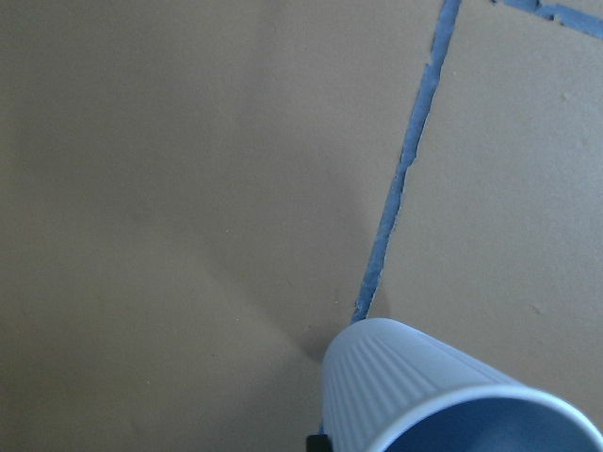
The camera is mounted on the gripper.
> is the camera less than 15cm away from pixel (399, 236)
no
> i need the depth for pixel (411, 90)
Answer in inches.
It's 9.4in away.
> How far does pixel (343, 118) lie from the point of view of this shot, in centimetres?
Roughly 23.5cm.
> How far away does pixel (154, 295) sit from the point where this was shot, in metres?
0.237m from the camera.
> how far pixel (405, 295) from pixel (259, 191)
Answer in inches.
Around 4.1in, point to point.
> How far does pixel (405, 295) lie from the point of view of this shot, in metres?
Depth: 0.254m.
